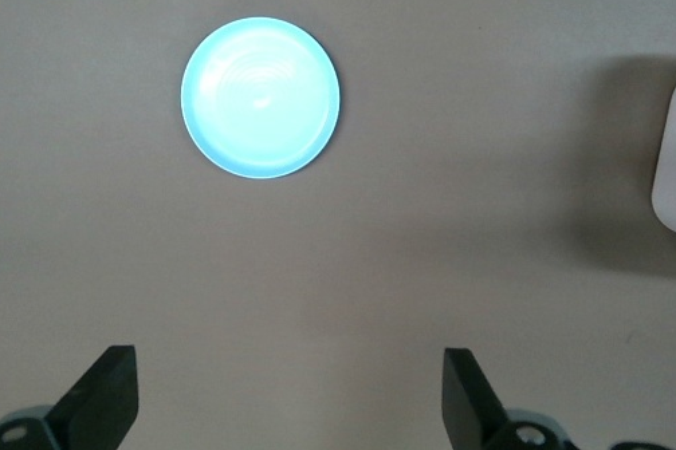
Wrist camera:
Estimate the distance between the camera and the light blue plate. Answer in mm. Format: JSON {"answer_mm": 609}
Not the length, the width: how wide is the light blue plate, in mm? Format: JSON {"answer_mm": 185}
